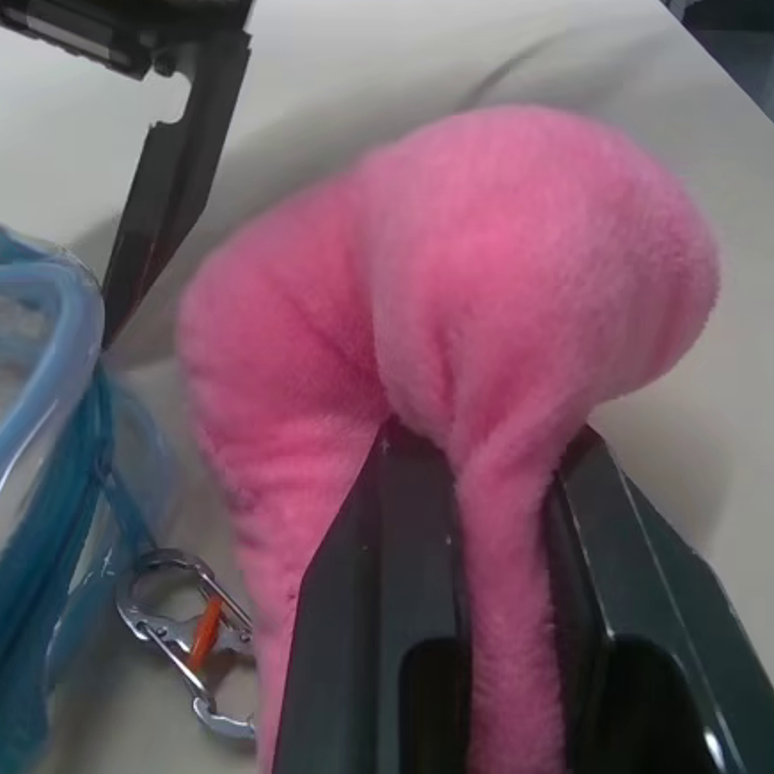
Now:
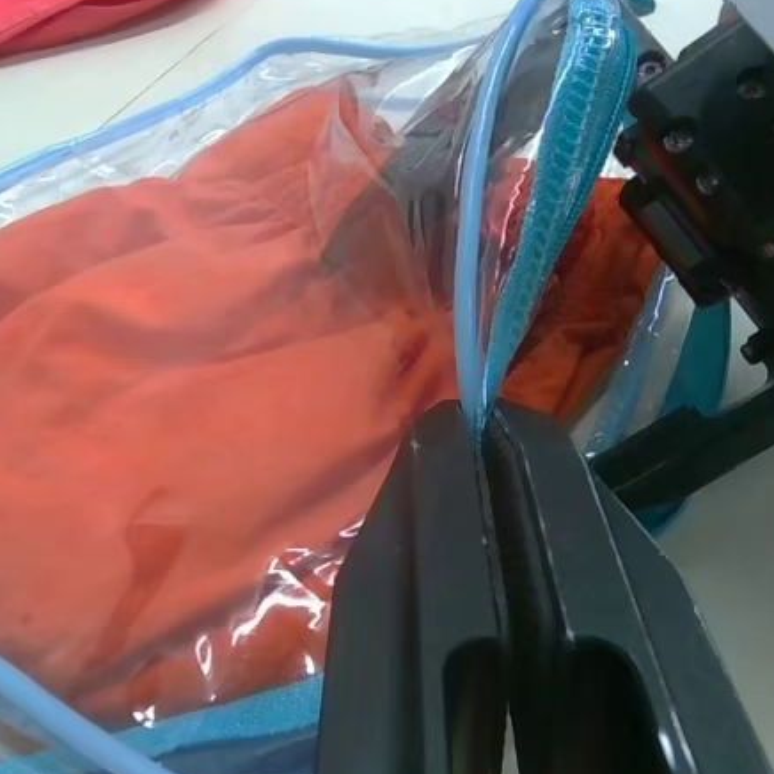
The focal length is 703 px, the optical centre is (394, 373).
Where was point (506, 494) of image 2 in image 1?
on the gripper
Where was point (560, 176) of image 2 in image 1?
moved
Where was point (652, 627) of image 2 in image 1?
on the gripper
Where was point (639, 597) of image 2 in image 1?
on the gripper
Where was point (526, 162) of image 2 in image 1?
out of view
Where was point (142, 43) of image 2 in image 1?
out of view
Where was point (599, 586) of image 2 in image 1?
on the gripper
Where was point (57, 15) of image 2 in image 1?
out of view
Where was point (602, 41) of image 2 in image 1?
out of view
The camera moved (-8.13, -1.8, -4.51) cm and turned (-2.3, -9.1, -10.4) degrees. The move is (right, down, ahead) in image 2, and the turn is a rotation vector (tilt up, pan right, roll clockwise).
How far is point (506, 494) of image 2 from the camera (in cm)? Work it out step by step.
In image 1: it moves with the camera, so can't triangulate
Depth ≈ 7.3 cm
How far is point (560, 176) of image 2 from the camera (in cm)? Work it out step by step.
In image 1: it moved, so can't triangulate
Depth ≈ 9.9 cm
